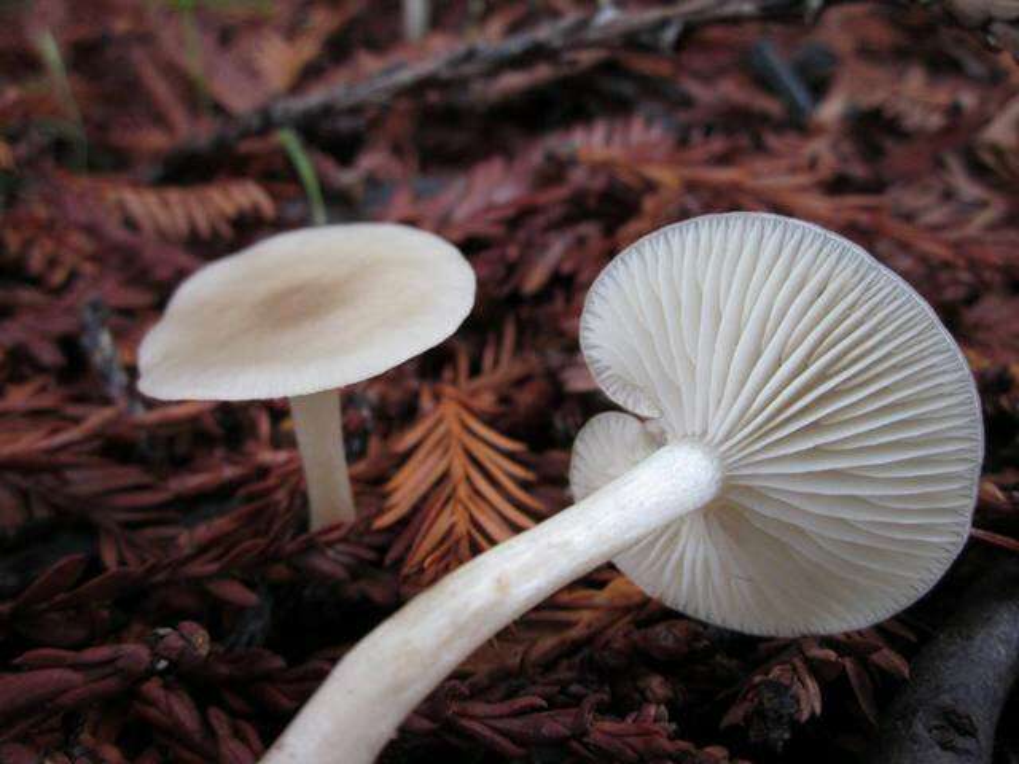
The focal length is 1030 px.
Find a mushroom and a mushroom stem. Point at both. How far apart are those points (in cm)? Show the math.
Mushroom: pixel (308, 331), depth ~ 10.3 cm
Mushroom stem: pixel (324, 457), depth ~ 11.0 cm
Gap in the image plane ~ 1.3 cm
Depth gap = 11.0 - 10.3 = 0.7 cm
Total distance = sqrt(gap in the image plane**2 + depth gap**2) = sqrt(1.3**2 + 0.7**2) = 1.5 cm
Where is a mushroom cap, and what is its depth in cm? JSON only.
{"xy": [784, 424], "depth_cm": 10.0}
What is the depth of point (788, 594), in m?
0.097
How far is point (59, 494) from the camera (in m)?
0.112
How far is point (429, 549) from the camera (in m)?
0.105
